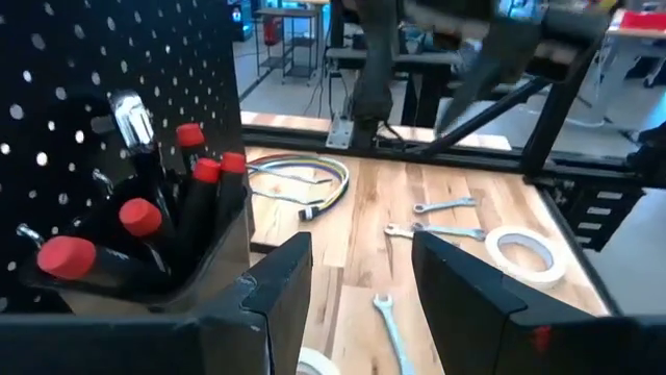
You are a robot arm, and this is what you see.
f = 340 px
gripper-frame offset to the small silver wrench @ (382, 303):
0.050 m to the right, 0.235 m down, 0.269 m forward
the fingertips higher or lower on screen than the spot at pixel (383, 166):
Lower
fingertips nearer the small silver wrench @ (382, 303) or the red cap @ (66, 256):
The red cap
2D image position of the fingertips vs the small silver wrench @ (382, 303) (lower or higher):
Higher
